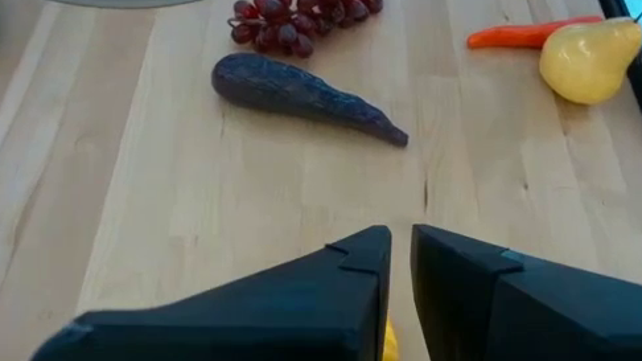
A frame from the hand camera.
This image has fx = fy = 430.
How do pixel (554, 89) and pixel (320, 206) compare, which is closer to the camera?
Answer:
pixel (320, 206)
Which is farther away in this picture, pixel (356, 185) or pixel (93, 9)?
Answer:
pixel (93, 9)
depth of pixel (507, 146)
Answer:
0.368 metres
Quick one: depth of pixel (7, 283)?
Answer:
0.292 metres
What's the range from the camera to pixel (42, 251)?
Answer:
0.302 metres
